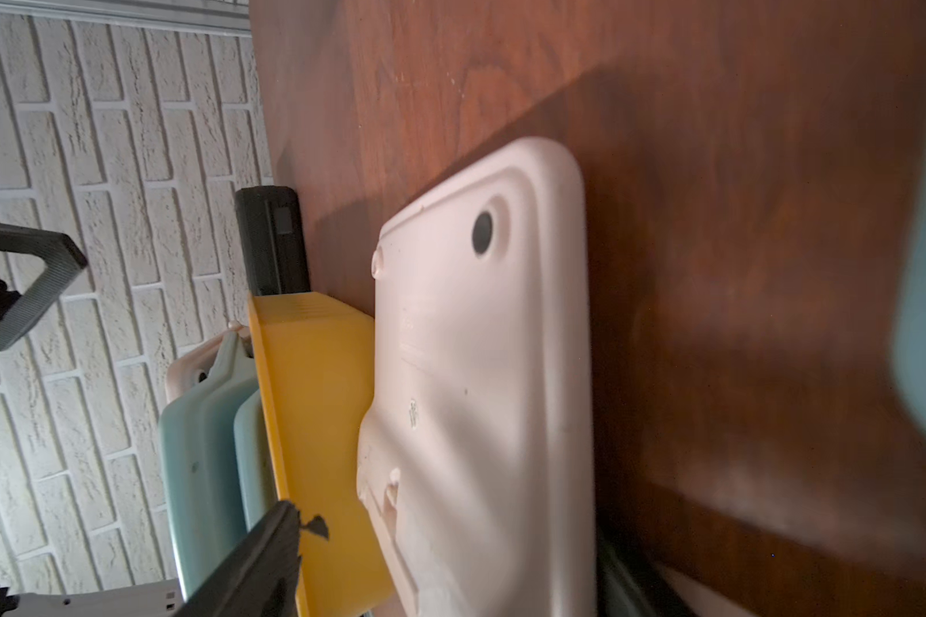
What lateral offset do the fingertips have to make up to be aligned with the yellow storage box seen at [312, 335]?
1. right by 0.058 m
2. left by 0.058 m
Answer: 2.
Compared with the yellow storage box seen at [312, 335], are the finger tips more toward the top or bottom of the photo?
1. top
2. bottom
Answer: 2.
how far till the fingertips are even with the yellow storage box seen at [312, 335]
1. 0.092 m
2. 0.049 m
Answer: 1.
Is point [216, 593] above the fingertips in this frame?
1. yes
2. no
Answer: 2.
